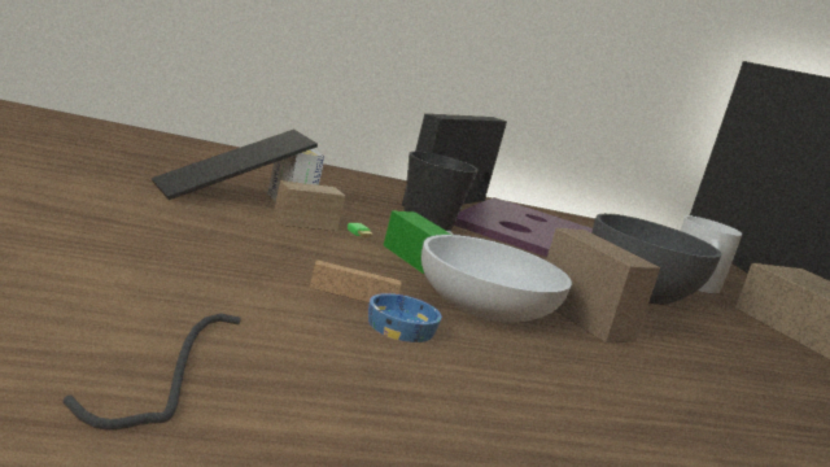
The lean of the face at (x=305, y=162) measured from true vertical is 0°.
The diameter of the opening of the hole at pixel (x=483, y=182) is 3.5 cm.
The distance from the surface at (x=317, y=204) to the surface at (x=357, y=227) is 5.3 cm.
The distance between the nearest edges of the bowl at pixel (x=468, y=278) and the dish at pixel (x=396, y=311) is 3.6 cm.
